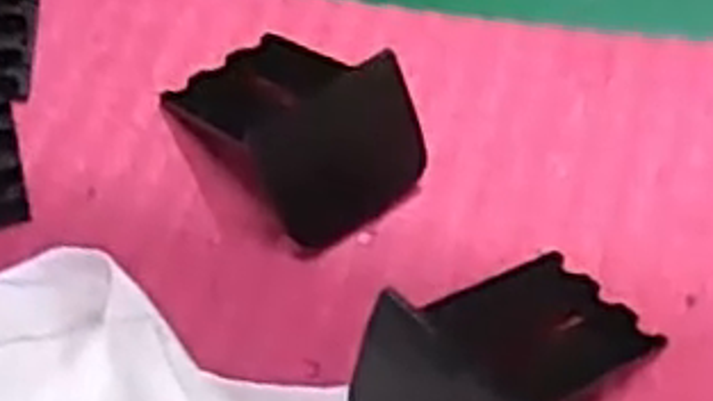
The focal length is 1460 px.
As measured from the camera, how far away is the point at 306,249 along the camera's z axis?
0.324 metres

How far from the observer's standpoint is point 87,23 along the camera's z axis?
1.213 ft

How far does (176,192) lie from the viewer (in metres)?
0.339

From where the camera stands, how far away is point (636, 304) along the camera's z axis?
31.2 cm

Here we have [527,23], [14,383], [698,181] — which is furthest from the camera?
[527,23]

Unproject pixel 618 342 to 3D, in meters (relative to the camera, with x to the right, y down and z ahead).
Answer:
(0.055, 0.030, 0.307)

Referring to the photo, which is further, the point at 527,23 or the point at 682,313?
the point at 527,23

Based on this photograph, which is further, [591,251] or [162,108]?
[162,108]

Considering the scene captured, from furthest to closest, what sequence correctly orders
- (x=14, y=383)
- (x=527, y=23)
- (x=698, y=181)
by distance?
(x=527, y=23) → (x=698, y=181) → (x=14, y=383)

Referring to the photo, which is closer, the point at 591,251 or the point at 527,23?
the point at 591,251

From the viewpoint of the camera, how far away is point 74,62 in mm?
362

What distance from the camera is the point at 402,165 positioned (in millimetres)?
327

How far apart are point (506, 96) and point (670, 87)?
39 mm

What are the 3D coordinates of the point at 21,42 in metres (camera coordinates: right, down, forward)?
(-0.083, -0.039, 0.365)

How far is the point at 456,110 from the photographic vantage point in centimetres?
34.9

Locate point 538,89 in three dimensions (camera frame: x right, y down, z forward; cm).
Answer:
(4.4, -2.6, 35.1)

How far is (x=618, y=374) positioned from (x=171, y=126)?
12.2cm

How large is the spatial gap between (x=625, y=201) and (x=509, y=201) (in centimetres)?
2.6

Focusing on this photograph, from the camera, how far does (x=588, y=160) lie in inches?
13.30

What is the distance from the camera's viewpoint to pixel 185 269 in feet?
1.067

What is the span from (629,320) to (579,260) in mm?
18

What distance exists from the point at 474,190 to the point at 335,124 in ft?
0.126
